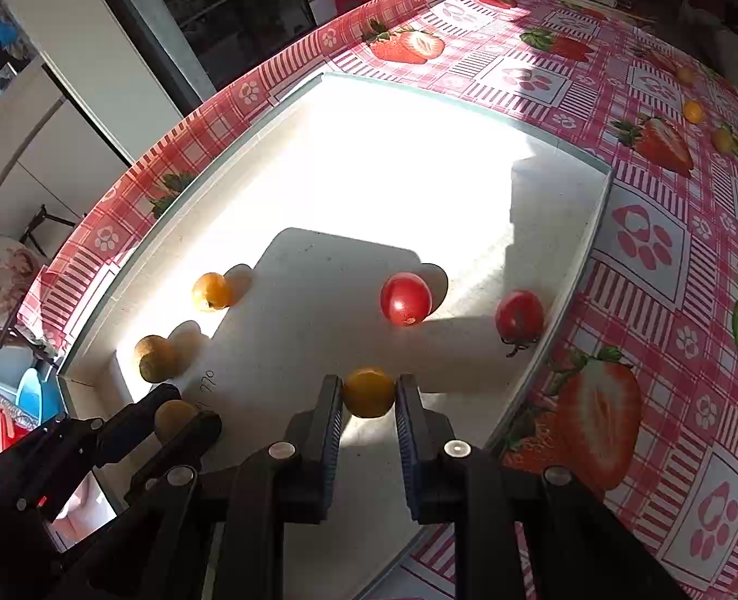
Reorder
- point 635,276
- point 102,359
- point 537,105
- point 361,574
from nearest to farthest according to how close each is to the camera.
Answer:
point 361,574 → point 635,276 → point 102,359 → point 537,105

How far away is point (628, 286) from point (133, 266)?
284mm

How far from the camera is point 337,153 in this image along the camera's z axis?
20.7 cm

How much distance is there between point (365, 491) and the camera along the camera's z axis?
125 mm

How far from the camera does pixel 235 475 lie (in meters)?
0.074

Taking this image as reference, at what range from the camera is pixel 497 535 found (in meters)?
0.049

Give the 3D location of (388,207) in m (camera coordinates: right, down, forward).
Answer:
(0.011, -0.051, 0.181)

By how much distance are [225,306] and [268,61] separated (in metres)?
0.186

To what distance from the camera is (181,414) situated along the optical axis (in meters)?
0.134

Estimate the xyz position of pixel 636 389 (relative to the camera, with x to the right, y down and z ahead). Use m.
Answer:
(0.127, 0.042, 0.118)

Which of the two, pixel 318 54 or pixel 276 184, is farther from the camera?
pixel 318 54

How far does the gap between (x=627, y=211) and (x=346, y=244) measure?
0.172 metres

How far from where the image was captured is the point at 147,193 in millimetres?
190

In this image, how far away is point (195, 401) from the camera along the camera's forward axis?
155 millimetres

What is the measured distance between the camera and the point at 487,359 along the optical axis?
0.138m

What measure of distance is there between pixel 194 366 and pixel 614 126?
0.337 m

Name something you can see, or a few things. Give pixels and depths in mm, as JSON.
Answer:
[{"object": "low-walled white tray", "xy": [583, 257], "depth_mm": 117}, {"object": "strawberry-print tablecloth", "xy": [649, 235], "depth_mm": 146}, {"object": "smooth round orange fruit", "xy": [368, 392], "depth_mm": 118}]

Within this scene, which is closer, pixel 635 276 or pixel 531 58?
pixel 635 276
